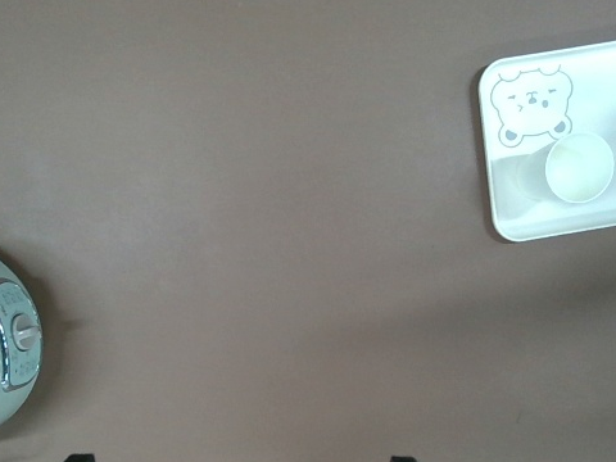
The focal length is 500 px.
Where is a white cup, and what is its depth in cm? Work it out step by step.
Position in the image: (573, 168)
Edges: (565, 136), (565, 200)
Span in pixels = 200 − 136 = 64 px
Real span ≈ 7.0 cm
Distance = focal length × real span ÷ span in pixels = 500 × 7.0 ÷ 64 = 54.7 cm
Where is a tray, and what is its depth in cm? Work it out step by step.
Position in the image: (612, 90)
Edges: (573, 47), (602, 226)
Span in pixels = √((602 − 573)² + (226 − 47)²) = 181 px
Real span ≈ 22.2 cm
Distance = focal length × real span ÷ span in pixels = 500 × 22.2 ÷ 181 = 61.3 cm
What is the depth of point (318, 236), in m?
0.622
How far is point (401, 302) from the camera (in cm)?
63.6
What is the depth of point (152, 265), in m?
0.620
